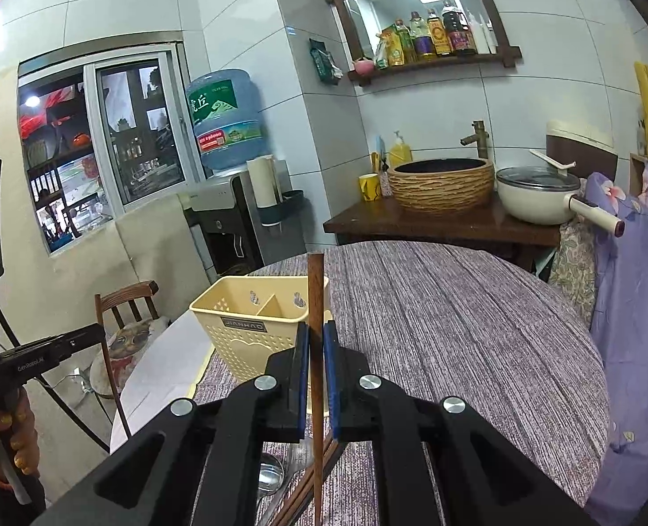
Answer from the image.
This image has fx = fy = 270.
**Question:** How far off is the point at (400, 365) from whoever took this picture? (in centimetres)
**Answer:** 33.2 cm.

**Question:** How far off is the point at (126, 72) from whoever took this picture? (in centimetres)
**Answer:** 71.6 cm.

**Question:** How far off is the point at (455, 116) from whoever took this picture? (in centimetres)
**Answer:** 90.9 cm.

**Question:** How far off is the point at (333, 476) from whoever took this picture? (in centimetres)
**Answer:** 21.1 cm.

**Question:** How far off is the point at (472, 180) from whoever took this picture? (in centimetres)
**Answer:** 68.3 cm.

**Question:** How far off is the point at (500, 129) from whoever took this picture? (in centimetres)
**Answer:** 82.5 cm.

